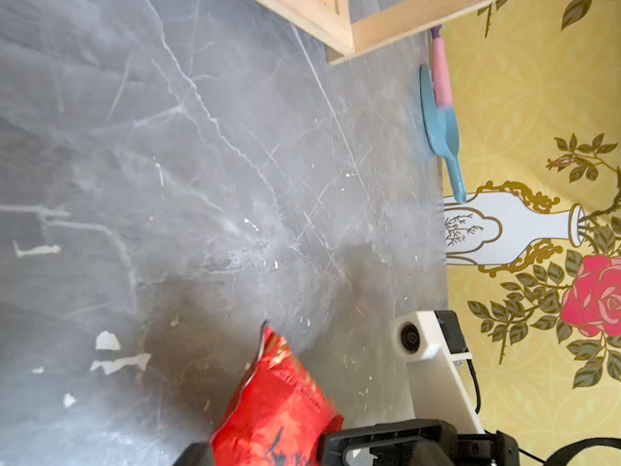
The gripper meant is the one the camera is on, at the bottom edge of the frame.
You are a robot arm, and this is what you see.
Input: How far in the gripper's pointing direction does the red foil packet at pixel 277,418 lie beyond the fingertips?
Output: Approximately 52 mm.
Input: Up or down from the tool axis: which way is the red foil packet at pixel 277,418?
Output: Down.
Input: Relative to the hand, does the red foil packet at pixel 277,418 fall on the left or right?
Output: Left.
